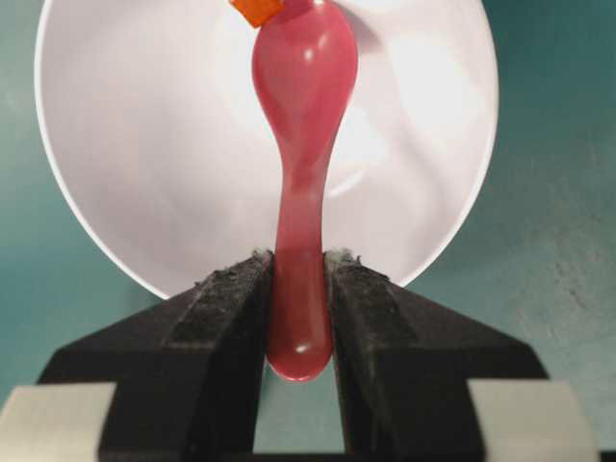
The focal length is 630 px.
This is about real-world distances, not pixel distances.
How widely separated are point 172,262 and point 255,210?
0.137 ft

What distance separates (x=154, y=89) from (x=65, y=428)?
0.616ft

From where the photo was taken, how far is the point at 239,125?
0.828 ft

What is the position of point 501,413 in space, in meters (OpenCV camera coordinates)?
(0.024, 0.021, 0.076)

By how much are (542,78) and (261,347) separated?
0.555ft

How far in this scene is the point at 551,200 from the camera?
10.09 inches

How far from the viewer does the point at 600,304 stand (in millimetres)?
264

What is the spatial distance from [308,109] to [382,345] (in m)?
0.104

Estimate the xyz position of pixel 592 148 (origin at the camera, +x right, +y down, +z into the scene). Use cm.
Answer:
(11.4, -3.6, 24.6)

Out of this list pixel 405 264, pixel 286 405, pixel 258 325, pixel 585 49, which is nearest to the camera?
pixel 258 325

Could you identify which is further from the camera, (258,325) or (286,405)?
(286,405)

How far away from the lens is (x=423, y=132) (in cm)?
21.9

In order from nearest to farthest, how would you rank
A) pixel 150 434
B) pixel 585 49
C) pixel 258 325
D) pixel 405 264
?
pixel 150 434, pixel 258 325, pixel 405 264, pixel 585 49

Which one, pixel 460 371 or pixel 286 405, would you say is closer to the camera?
pixel 460 371

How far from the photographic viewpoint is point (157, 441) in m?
0.075

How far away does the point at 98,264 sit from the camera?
0.319m

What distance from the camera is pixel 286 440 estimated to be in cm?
32.4

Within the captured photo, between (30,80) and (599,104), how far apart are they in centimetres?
24.9

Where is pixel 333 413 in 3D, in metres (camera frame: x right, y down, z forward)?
(0.015, 0.086, 0.312)

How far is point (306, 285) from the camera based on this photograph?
0.479ft

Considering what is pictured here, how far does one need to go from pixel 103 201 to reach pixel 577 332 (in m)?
0.203

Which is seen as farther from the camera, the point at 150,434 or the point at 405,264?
the point at 405,264

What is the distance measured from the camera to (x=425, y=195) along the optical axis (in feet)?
0.682
